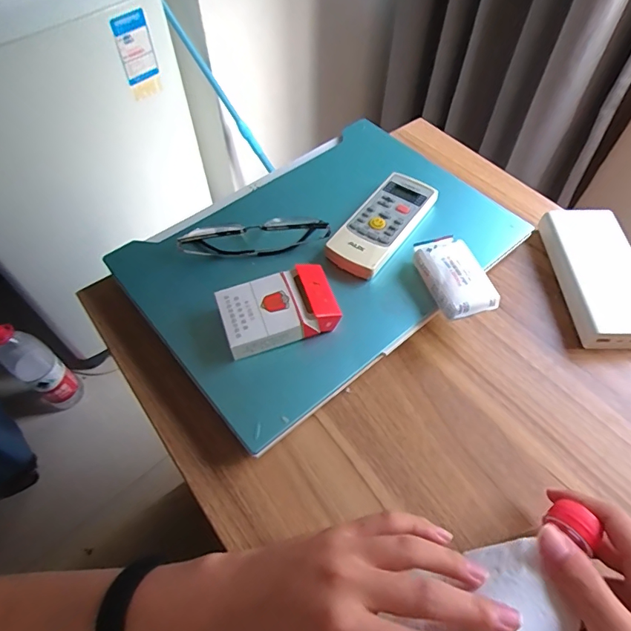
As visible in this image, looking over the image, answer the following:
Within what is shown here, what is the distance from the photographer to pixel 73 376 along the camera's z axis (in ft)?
3.764

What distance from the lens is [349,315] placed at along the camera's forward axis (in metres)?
0.409

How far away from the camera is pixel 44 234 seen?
3.999ft

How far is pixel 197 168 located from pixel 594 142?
3.122 ft

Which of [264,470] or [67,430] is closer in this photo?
[264,470]

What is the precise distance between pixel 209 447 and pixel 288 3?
1.082m

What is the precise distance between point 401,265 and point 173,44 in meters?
0.730

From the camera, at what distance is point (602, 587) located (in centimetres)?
24.2

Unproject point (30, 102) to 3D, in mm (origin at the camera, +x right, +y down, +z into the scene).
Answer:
(-520, -387, 821)

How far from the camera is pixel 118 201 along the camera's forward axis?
118.6 cm

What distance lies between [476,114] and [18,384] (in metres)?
1.501

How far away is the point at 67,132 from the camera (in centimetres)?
94.4

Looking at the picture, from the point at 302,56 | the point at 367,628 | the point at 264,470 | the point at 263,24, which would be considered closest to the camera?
the point at 367,628

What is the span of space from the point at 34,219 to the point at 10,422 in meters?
0.527

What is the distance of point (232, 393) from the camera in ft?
1.201

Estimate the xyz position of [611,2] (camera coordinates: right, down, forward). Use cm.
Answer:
(54.0, -57.1, 82.3)

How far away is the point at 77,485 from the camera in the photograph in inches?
43.01

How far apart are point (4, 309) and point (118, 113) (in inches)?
35.05

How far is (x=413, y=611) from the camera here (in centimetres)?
23.4

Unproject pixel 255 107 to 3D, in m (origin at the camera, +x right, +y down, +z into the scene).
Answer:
(-0.159, -0.554, 1.199)

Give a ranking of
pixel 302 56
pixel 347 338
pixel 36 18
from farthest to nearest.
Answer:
pixel 302 56
pixel 36 18
pixel 347 338

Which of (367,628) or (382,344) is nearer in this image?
(367,628)

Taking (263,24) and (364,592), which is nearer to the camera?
(364,592)
